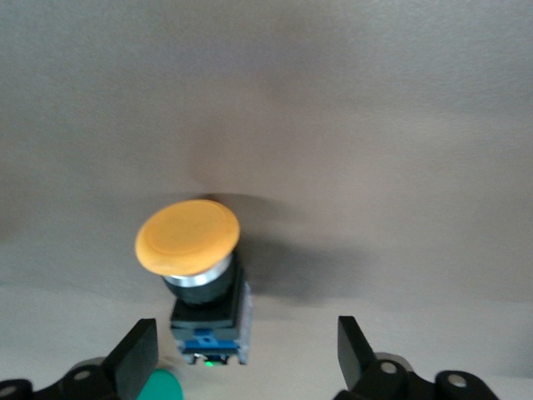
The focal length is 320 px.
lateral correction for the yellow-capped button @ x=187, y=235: left
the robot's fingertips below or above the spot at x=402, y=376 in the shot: above
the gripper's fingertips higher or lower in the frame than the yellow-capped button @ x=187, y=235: lower
